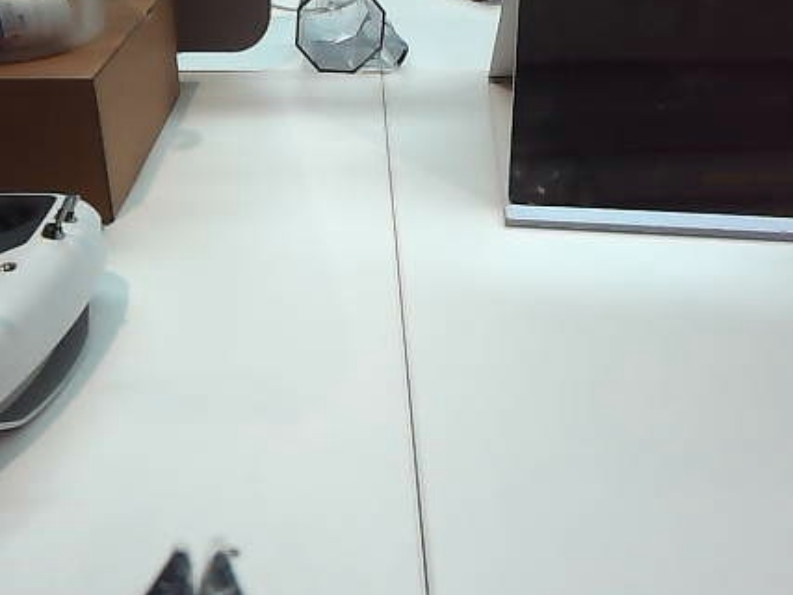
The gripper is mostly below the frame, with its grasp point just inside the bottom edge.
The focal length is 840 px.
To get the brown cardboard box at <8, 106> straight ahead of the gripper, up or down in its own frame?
To aim directly at the brown cardboard box at <8, 106>, the end effector must shift, in its own frame, down.

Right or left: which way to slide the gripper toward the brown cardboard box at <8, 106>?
In the photo, the brown cardboard box at <8, 106> is found to the left of the gripper.

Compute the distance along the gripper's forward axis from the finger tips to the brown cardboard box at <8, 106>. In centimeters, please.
Counting only the direction the gripper points, the brown cardboard box at <8, 106> is ahead of the jaw tips by 37.3 cm.

